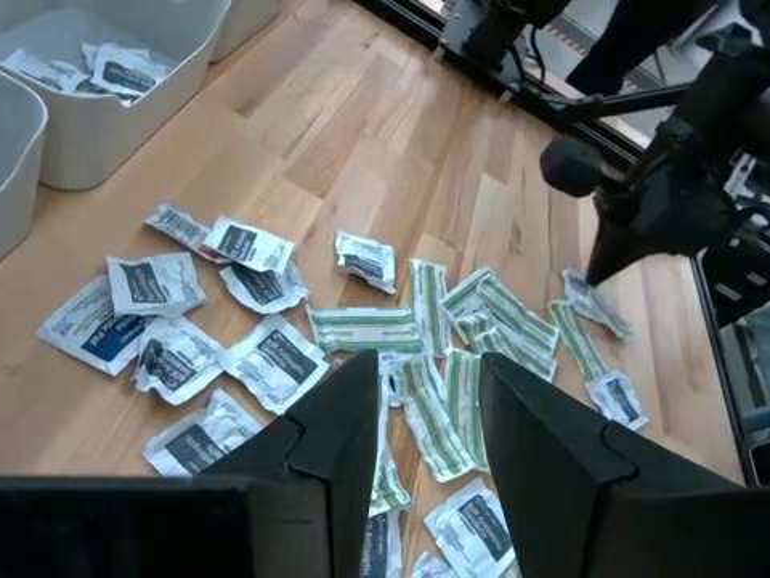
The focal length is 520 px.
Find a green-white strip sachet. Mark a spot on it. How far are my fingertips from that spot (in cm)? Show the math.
Where the fingertips would meet: at (436, 384), depth ≈ 11.0 cm
Green-white strip sachet: at (443, 451), depth ≈ 33.7 cm
Forward = object depth − fingertip depth = 33.7 − 11.0 = 22.7 cm
Right of the fingertips ≈ 2.6 cm
Down from the fingertips ≈ 8.4 cm
Straight-line distance = √(forward² + right² + down²) = √(22.7² + 2.6² + 8.4²) = 24.3 cm
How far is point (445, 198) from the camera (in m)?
0.507
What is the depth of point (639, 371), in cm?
48.8
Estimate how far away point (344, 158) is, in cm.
47.3
